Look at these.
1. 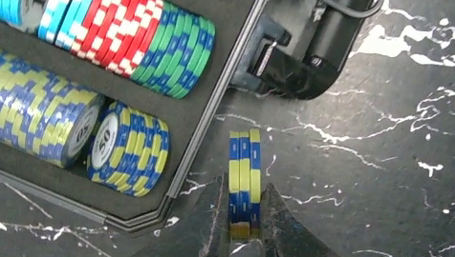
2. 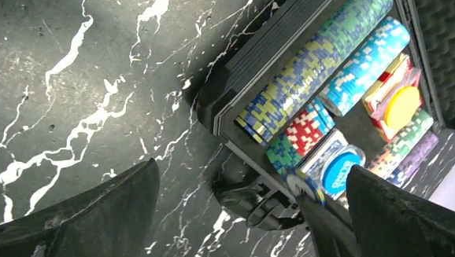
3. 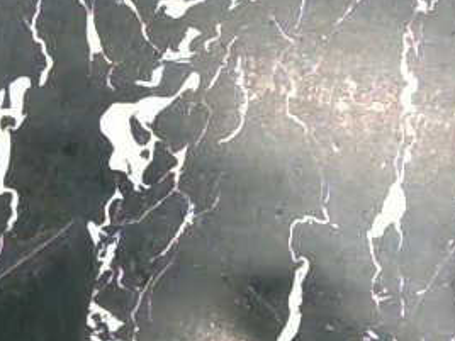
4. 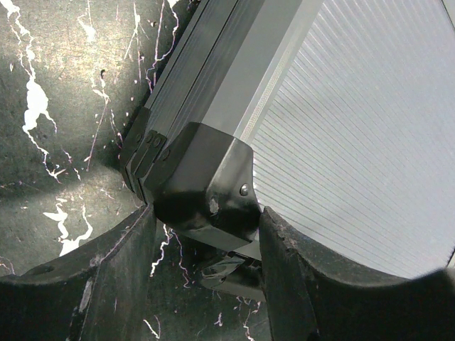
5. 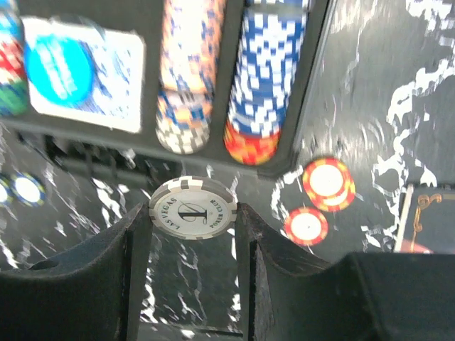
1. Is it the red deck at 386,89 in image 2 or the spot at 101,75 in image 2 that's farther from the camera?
The red deck at 386,89 in image 2.
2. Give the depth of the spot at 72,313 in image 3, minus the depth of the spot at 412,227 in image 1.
-114 millimeters.
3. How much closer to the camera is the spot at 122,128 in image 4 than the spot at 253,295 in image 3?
145 millimeters.
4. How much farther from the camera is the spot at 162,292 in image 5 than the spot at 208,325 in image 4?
74 millimeters.
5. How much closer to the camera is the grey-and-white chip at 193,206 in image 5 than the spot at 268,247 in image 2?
342 millimeters.
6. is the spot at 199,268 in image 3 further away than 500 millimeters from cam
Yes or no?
No.
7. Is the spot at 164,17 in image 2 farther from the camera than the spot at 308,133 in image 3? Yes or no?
No.
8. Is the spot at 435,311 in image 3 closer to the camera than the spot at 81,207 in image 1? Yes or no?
No.
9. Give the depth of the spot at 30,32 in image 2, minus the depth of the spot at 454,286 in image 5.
194 millimeters.
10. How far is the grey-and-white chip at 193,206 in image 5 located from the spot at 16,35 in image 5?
Approximately 203 millimeters.
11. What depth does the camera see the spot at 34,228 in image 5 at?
Approximately 360 millimeters.
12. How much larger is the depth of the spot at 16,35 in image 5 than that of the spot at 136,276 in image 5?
Approximately 109 millimeters.
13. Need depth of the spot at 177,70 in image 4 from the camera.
Approximately 180 millimeters.
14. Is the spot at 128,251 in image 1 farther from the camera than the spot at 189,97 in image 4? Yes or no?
Yes.
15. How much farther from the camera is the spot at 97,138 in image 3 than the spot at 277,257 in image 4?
233 millimeters.
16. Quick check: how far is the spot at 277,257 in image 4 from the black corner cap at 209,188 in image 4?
Approximately 42 millimeters.
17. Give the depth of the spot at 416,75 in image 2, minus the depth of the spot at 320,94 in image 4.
190 millimeters.
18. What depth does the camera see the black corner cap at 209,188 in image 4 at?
Approximately 130 millimeters.
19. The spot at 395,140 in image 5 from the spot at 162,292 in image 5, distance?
Approximately 295 millimeters.
